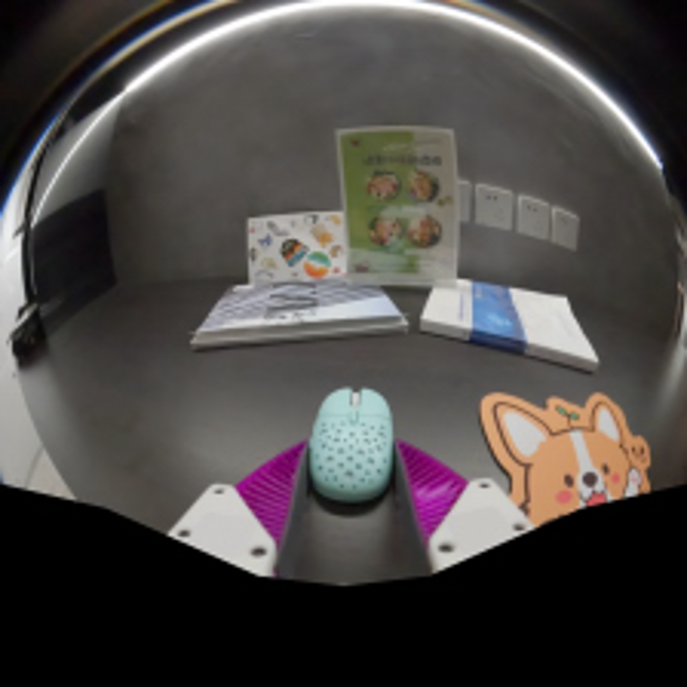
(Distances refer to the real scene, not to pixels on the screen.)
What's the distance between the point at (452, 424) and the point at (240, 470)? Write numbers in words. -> One hundred eighty-three millimetres.
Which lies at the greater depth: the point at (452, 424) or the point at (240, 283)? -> The point at (240, 283).
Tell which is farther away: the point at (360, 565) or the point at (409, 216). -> The point at (409, 216).
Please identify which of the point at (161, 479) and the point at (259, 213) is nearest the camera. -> The point at (161, 479).
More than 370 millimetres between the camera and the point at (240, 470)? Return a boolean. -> False
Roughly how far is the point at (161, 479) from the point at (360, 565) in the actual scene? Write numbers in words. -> One hundred sixty-seven millimetres.
